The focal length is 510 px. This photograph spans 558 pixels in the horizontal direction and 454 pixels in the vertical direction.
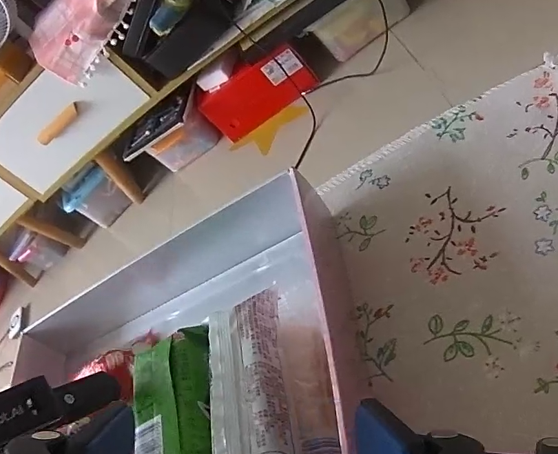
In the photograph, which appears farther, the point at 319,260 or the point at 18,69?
the point at 18,69

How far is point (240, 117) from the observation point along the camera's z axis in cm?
102.8

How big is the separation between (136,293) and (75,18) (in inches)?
28.88

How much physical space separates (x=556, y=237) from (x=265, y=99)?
0.855 metres

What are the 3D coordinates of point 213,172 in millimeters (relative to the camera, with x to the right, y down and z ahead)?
(-136, -114, 1064)

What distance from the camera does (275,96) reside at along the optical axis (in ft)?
3.317

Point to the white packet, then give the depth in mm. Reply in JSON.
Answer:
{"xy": [280, 403], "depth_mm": 191}

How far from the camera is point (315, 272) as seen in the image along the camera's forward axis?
22.3cm

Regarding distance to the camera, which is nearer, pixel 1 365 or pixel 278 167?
pixel 278 167

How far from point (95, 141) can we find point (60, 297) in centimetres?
42.4

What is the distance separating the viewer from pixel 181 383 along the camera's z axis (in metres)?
0.228

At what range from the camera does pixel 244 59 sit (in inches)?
37.01

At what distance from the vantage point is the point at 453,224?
0.248 metres

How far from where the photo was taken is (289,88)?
1.002 meters

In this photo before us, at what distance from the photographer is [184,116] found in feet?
3.261

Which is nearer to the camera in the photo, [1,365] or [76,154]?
[76,154]

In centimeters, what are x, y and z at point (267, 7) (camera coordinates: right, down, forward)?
(-1.6, -39.4, 86.4)

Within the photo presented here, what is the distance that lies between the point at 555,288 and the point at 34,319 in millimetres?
1284
